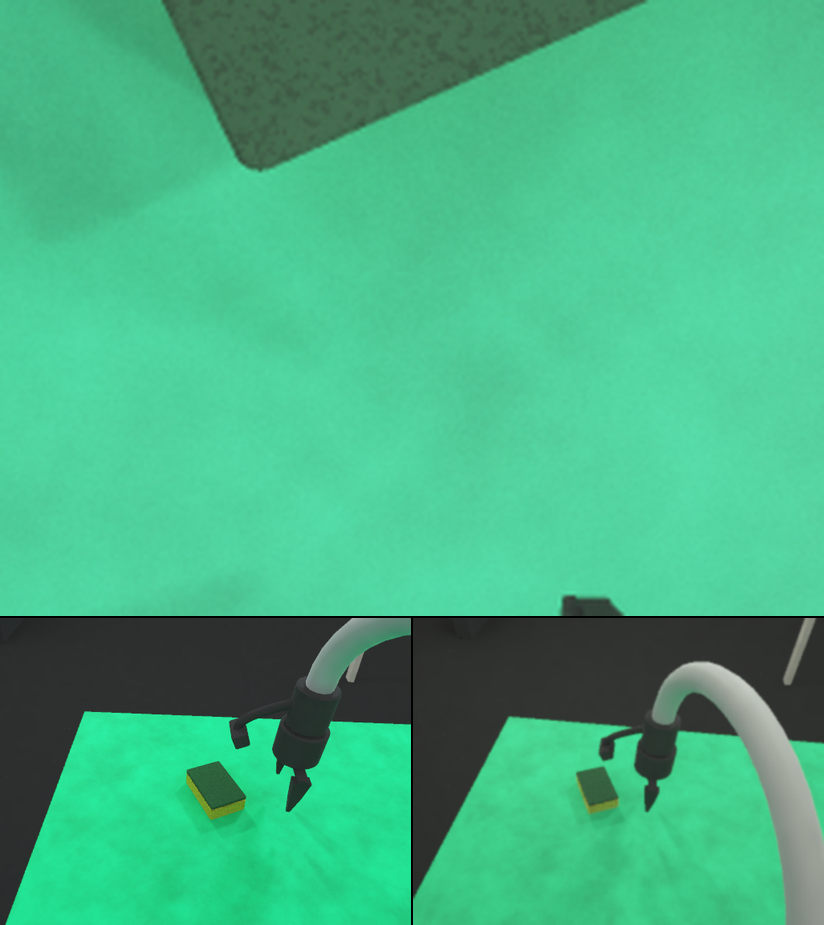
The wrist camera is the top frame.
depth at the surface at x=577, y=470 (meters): 0.17
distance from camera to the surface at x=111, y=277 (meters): 0.15
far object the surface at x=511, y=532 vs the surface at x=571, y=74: surface at x=511, y=532
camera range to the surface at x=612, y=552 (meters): 0.18
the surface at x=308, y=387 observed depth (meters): 0.16
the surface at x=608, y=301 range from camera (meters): 0.16
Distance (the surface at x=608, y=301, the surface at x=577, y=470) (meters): 0.03
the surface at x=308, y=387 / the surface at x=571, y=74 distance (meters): 0.07
